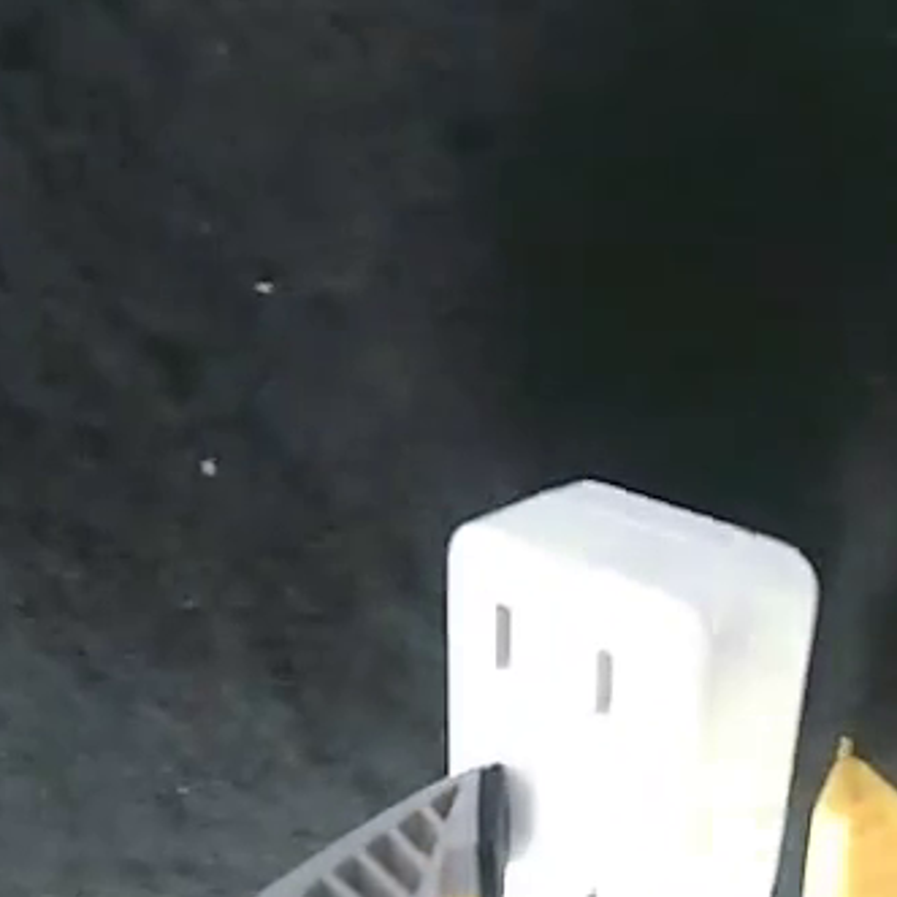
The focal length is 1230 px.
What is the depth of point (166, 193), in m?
0.123
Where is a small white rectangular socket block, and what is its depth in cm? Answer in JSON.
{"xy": [627, 627], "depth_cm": 10.2}
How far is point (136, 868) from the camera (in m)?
0.162
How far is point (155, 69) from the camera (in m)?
0.118
